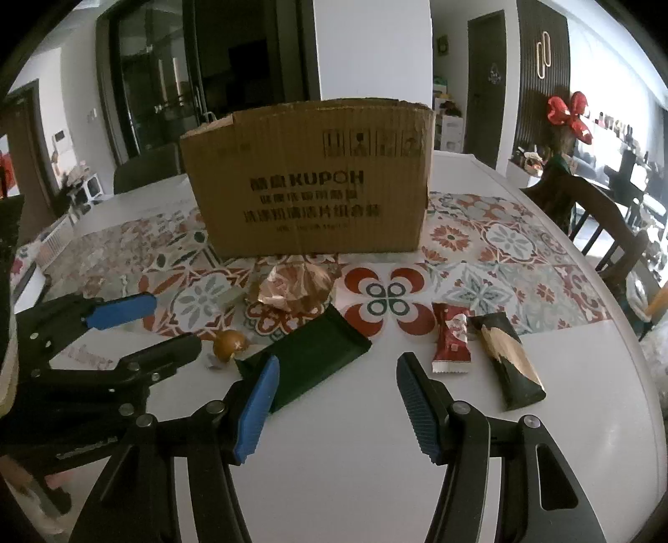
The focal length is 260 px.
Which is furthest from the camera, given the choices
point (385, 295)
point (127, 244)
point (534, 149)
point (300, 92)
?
point (534, 149)

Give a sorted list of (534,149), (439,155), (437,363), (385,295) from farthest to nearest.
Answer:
(534,149), (439,155), (385,295), (437,363)

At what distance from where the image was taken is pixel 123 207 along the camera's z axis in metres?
0.53

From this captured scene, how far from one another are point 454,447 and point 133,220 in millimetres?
654

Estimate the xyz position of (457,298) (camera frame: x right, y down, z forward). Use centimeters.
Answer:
(11.0, 1.0, 21.9)

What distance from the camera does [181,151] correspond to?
18.3 cm

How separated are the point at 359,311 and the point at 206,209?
0.18m

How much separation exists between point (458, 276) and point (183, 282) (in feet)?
0.99

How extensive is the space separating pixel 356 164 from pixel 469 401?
0.20 metres

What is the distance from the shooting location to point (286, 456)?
0.13m

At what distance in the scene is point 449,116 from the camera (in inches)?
101.37

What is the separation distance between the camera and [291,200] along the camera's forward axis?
225mm

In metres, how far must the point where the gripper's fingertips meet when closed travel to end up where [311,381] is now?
0.05

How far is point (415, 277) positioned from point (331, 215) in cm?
9.9

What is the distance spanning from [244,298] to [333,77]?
131.7 centimetres

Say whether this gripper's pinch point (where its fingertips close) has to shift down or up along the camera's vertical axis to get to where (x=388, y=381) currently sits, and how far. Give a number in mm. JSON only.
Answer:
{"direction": "down", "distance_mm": 29}

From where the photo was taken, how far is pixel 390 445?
0.445 ft

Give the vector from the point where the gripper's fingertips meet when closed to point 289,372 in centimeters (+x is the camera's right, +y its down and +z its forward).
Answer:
(-3.4, 2.2, 3.8)

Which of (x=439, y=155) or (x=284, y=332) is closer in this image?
(x=284, y=332)

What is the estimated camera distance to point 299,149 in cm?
19.0

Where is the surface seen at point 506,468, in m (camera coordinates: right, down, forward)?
(0.050, 0.054, 0.050)

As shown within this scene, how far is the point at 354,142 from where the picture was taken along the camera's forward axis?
0.604 feet

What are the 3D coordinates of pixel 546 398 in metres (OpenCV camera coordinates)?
(0.162, 0.086, 0.137)

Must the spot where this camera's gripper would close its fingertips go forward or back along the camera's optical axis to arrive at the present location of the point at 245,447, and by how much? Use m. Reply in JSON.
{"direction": "back", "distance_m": 0.067}

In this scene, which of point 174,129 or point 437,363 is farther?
point 174,129

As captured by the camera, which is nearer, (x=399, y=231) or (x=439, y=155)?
(x=399, y=231)

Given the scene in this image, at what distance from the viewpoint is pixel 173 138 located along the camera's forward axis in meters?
1.27
